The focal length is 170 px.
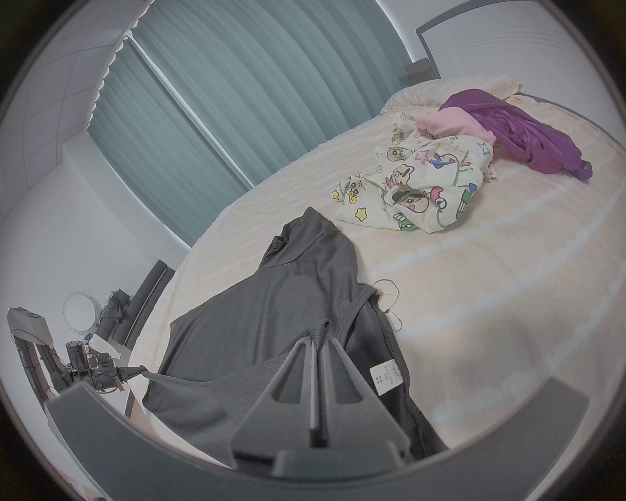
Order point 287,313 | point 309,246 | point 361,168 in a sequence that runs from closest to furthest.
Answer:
point 287,313, point 309,246, point 361,168

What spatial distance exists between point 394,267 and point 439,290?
2.26 inches

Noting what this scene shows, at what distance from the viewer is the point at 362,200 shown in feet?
0.853

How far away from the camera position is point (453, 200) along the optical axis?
14.4cm

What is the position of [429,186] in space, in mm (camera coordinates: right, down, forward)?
(134, -74, 164)

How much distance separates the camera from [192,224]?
1.939 meters

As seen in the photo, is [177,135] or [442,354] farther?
[177,135]

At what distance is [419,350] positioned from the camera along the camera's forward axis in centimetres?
11.8

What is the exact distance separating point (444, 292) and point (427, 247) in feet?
0.199

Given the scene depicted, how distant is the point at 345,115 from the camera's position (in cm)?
113.0

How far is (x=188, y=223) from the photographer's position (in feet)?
6.287

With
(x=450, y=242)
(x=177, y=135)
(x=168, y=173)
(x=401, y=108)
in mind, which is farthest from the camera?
(x=168, y=173)

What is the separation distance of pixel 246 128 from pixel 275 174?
24.74 inches

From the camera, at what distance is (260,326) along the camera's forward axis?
9.06 inches

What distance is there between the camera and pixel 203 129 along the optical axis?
1.164 meters

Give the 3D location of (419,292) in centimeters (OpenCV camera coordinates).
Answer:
(10.8, 4.2, 15.2)

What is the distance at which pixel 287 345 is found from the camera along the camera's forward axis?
0.182 metres

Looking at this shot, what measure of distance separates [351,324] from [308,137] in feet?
4.979

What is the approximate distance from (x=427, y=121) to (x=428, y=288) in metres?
0.237

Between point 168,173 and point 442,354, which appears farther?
point 168,173

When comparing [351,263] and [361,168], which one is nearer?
[351,263]

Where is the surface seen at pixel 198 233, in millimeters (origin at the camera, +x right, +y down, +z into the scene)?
(-1572, -240, 2048)

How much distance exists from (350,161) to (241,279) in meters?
0.470
